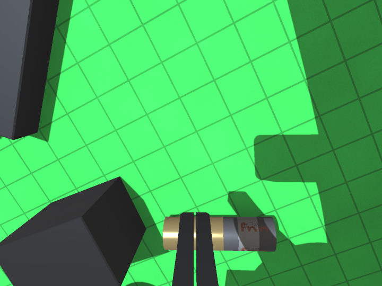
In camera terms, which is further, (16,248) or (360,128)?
(360,128)

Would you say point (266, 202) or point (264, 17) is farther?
point (266, 202)

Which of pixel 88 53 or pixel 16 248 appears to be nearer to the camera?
pixel 16 248

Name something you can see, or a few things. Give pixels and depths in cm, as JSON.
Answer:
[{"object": "battery", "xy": [229, 233], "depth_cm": 16.2}, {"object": "block", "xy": [76, 240], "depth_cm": 13.1}]

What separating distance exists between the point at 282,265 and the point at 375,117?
0.12 metres

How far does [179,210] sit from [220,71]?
3.78 inches

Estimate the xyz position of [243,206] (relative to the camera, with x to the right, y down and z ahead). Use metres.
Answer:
(0.035, 0.043, 0.177)

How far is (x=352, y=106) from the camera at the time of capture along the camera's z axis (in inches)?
6.13

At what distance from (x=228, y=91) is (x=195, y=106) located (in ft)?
0.07

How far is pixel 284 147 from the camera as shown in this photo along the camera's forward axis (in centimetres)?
16.5

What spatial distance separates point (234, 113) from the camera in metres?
0.16

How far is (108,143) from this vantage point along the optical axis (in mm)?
175

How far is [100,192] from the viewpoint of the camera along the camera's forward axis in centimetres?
15.8

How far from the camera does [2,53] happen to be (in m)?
0.14

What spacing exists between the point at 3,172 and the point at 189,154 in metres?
0.13

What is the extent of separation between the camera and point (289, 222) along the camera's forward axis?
0.18 m

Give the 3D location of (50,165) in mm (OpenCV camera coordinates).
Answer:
(-97, 16, 182)

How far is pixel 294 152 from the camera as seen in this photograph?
0.17 meters
